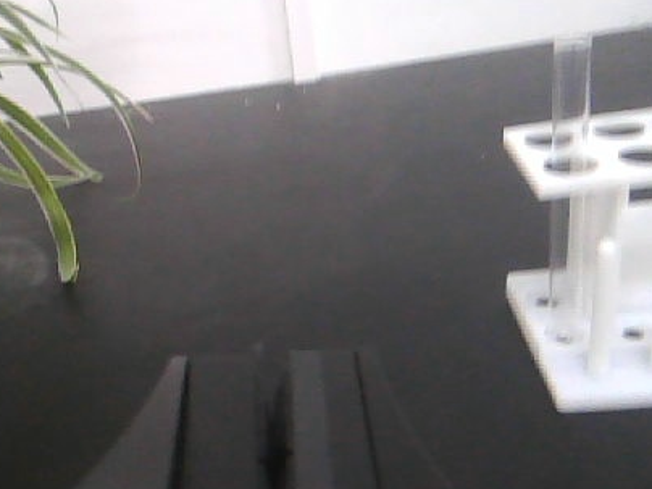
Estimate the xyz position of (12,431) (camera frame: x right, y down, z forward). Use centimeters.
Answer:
(-15.4, 9.2, 38.5)

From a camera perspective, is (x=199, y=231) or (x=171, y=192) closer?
(x=199, y=231)

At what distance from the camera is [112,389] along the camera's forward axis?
1.340 ft

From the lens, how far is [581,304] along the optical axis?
15.91 inches

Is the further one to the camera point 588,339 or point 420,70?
point 420,70

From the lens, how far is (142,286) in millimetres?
497

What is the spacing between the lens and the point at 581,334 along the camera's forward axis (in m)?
0.405

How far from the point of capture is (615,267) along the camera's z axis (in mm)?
355

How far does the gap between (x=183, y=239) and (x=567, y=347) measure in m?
0.269

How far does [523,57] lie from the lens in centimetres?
83.9

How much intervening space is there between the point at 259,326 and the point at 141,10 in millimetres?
488

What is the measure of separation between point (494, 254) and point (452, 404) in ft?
0.463

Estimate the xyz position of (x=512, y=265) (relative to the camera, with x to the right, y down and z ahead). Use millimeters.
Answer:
(110, 12, 481)

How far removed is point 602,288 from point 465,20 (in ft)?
1.842

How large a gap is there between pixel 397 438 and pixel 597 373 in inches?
12.09

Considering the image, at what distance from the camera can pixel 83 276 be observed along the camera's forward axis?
51.5cm

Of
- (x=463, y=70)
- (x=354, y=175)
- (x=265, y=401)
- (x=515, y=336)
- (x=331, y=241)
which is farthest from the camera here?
(x=463, y=70)

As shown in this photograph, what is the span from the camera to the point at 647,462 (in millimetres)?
338

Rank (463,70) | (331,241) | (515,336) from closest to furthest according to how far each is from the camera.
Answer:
1. (515,336)
2. (331,241)
3. (463,70)

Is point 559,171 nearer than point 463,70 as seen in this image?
Yes

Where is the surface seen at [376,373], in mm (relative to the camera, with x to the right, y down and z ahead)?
(7, 17, 109)

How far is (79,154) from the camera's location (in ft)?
2.368

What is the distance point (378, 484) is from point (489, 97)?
27.18 inches
